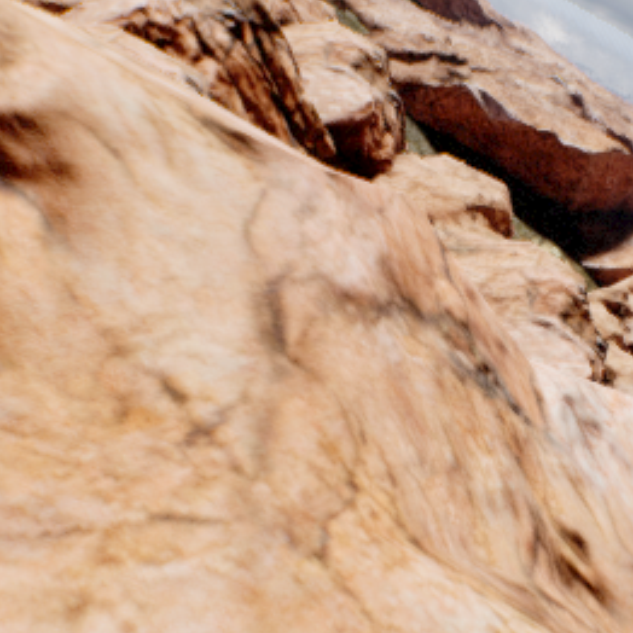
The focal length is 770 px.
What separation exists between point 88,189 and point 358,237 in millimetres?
3135

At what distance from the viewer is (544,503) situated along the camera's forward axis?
9.00 metres

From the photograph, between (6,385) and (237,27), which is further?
(237,27)

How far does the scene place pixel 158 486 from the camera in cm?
540

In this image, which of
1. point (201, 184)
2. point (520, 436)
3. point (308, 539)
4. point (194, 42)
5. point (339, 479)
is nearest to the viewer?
point (308, 539)

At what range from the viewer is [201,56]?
44.5 metres

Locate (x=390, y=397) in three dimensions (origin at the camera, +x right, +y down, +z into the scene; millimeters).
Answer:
(768, 811, 7610)

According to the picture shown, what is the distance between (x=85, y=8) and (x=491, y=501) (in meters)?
43.7

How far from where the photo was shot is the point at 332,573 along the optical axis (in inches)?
222

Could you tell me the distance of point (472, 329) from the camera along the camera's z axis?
10.0 metres

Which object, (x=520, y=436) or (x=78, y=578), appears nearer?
(x=78, y=578)

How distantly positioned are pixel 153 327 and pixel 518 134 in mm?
76003

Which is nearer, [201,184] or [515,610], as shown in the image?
[515,610]

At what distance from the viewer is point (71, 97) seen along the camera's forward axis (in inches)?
290

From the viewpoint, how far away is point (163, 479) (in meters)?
5.47

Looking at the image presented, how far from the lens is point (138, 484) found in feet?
17.5

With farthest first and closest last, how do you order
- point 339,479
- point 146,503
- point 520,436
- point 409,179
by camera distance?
point 409,179 → point 520,436 → point 339,479 → point 146,503

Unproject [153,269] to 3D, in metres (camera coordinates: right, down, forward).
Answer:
(-1.23, -0.36, 6.68)

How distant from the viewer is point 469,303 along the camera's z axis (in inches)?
419

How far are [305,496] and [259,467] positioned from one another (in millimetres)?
427

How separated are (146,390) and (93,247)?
1.28 meters

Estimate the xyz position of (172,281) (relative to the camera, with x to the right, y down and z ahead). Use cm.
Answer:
(-109, -26, 671)

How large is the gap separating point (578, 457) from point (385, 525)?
554 cm
